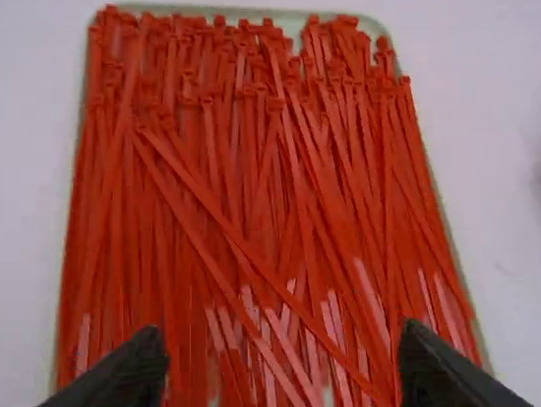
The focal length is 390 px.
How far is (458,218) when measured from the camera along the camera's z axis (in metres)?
0.294

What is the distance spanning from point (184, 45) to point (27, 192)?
6.33 inches

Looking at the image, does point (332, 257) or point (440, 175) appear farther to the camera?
point (440, 175)

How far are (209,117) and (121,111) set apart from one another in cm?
6.1

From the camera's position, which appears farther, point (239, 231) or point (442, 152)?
point (442, 152)

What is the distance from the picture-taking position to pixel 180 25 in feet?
1.060

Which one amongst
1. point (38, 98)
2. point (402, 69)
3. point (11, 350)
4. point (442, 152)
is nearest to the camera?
point (11, 350)

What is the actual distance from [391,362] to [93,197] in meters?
0.216

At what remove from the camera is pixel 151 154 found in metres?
0.267

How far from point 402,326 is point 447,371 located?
0.192 metres

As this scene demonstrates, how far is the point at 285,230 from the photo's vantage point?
0.260 meters

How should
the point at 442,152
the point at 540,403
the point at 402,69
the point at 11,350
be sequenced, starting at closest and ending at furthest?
1. the point at 11,350
2. the point at 540,403
3. the point at 442,152
4. the point at 402,69

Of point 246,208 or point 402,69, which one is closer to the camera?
point 246,208

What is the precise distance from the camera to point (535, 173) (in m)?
0.322

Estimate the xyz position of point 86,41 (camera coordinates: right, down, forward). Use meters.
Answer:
(-0.149, -0.130, 0.310)

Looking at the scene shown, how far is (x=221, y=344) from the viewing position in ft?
0.739

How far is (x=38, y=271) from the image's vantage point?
23.3 cm

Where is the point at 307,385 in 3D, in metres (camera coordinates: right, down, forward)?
(0.022, 0.106, 0.222)

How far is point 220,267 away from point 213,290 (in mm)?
15

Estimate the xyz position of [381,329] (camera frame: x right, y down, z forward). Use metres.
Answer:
(0.071, 0.080, 0.242)

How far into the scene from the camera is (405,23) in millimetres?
378

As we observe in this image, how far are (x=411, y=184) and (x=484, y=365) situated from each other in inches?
5.24

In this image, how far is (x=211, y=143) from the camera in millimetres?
275
